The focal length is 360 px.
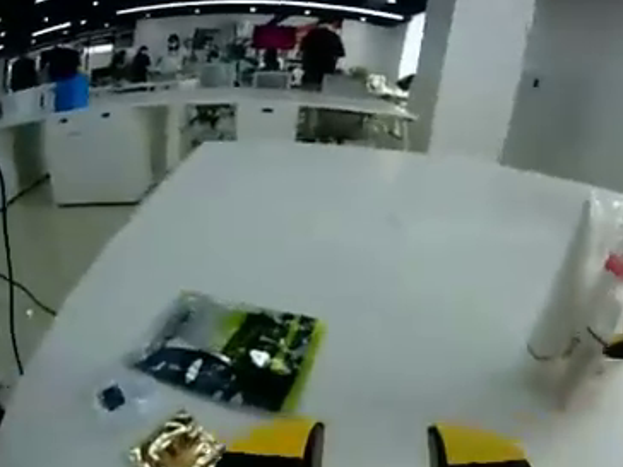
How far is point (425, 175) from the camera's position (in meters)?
0.866

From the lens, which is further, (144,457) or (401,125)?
(401,125)

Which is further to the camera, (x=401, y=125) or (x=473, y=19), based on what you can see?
(x=401, y=125)

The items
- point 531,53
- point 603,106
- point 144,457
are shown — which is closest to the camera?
point 144,457

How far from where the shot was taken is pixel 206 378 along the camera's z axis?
0.276 m

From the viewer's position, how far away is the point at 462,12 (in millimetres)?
2087

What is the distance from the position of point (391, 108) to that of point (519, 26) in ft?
4.063

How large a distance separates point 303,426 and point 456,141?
277.8cm

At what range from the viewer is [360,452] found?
8.67 inches

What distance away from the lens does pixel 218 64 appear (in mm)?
3869

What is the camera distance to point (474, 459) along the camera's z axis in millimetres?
73

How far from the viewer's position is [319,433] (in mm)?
96

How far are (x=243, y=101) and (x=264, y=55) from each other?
93.64 inches

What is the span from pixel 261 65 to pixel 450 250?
426.1cm

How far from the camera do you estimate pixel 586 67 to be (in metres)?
2.062

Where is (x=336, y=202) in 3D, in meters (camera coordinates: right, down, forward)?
(0.044, -0.055, 0.643)

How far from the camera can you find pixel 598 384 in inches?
10.00

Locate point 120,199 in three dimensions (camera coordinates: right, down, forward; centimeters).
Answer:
(-149.3, -27.9, 252.3)

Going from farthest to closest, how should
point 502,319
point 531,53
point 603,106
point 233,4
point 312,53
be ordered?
point 233,4, point 312,53, point 531,53, point 603,106, point 502,319

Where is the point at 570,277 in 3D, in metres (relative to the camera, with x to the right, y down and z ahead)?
(0.197, 0.032, 0.224)

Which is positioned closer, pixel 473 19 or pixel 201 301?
pixel 201 301

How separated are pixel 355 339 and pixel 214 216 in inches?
13.08

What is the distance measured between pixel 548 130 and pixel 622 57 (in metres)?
1.011
